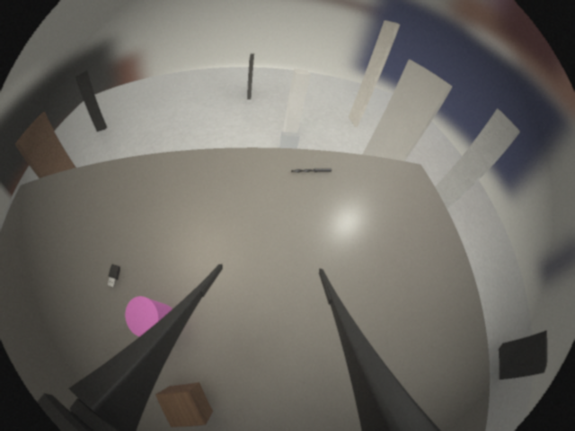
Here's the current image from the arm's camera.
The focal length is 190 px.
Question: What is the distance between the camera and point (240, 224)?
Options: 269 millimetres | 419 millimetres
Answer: 269 millimetres

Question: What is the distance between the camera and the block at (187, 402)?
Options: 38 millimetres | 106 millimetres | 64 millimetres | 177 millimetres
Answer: 106 millimetres

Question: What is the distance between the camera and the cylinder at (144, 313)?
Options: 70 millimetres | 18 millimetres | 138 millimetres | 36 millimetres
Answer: 138 millimetres

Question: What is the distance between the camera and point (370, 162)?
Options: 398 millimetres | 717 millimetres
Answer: 398 millimetres

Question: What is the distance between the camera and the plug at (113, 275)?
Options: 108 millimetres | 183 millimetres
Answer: 183 millimetres

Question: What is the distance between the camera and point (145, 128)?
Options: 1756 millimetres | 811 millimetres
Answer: 1756 millimetres

